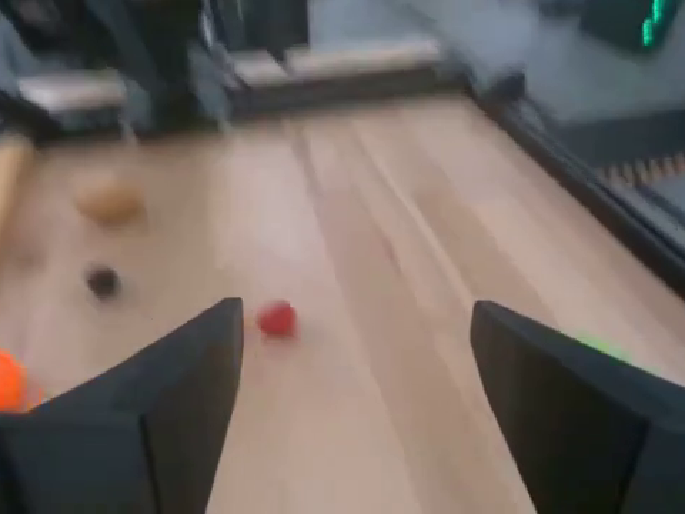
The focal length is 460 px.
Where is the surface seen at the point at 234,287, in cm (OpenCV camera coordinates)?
(-8.6, 2.4, 36.0)

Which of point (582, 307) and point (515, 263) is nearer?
point (582, 307)

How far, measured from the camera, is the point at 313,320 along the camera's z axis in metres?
0.338

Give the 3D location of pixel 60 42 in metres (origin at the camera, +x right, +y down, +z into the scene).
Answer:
(-0.171, -0.130, 0.263)

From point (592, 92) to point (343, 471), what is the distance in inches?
114.12

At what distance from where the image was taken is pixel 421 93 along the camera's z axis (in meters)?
0.598

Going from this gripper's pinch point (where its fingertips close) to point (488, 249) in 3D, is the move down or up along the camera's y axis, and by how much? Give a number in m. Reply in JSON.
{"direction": "up", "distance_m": 0.024}

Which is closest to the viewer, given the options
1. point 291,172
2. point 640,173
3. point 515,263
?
point 515,263

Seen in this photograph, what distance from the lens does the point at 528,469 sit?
0.086 meters

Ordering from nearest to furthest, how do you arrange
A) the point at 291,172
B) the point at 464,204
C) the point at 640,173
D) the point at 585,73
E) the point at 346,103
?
the point at 464,204 < the point at 291,172 < the point at 346,103 < the point at 640,173 < the point at 585,73

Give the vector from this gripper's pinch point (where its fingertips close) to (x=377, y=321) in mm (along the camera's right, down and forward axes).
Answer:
(22, 29, 228)

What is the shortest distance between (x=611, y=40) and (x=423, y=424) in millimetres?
3473

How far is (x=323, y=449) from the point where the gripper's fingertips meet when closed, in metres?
0.184

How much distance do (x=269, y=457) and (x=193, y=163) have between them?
337mm

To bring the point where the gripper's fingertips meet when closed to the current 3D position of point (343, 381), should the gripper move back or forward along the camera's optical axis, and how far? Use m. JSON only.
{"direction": "forward", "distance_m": 0.191}

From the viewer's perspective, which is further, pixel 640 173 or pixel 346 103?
pixel 640 173

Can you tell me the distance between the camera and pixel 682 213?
1.813 meters

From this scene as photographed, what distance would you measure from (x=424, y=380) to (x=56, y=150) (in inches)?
18.76

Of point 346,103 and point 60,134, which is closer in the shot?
point 60,134

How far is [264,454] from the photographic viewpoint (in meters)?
0.264

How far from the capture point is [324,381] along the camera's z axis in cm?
30.1

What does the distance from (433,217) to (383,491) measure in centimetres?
24.9

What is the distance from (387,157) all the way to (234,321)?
426 millimetres

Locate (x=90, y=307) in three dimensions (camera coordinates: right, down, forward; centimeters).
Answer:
(-19.4, 3.9, 34.0)

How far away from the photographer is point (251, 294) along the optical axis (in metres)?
0.355

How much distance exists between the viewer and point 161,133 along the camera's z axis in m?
0.526

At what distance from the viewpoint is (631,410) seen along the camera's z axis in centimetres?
6.3
